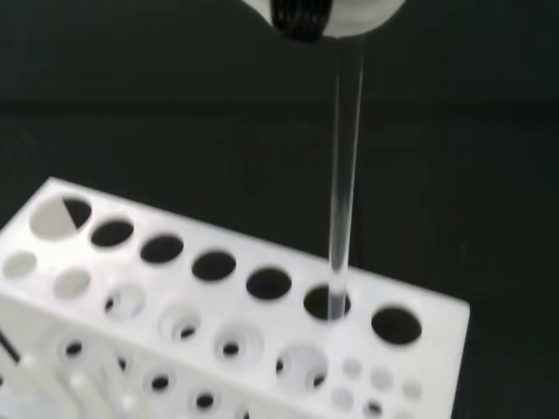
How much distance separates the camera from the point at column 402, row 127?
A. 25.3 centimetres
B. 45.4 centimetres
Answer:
B. 45.4 centimetres
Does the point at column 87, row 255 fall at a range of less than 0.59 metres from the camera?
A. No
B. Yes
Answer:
B. Yes
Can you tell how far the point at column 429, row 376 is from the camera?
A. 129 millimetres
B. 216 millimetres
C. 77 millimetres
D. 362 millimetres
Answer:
B. 216 millimetres
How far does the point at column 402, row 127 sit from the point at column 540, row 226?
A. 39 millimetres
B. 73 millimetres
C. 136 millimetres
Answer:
C. 136 millimetres
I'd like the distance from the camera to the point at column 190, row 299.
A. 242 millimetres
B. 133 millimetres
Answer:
A. 242 millimetres
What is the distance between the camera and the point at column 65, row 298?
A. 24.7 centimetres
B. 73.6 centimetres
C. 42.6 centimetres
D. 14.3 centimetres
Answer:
A. 24.7 centimetres
